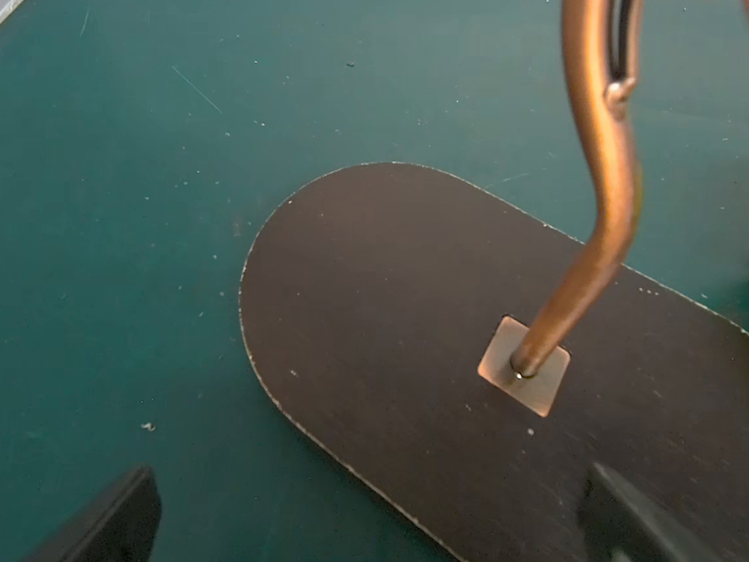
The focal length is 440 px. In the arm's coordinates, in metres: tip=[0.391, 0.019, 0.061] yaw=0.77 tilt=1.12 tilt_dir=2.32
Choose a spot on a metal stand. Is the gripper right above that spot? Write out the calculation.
Metal stand: at (392, 309)
Where the gripper would land: (362, 524)
Error right in the picture ≈ 0.010 m
Error up in the picture ≈ 0.065 m
Picture right, in the arm's axes = (cos(yaw), sin(yaw)) = (cos(0.77), sin(0.77)) = (0.718, 0.696)
Picture up, in the arm's axes = (-sin(yaw), cos(yaw)) = (-0.696, 0.718)
Move = error right * picture right + error up * picture up = 0.010 * (0.718, 0.696) + 0.065 * (-0.696, 0.718) = (-0.038, 0.054) m
Goal = tip + move = (0.391, 0.019) + (-0.038, 0.054) = (0.353, 0.073) m
Distance to move = sqrt((-0.038)^2 + 0.054^2) = 0.066 m
Lined up (within 0.02 m)? 0.066 >= 0.02, so no
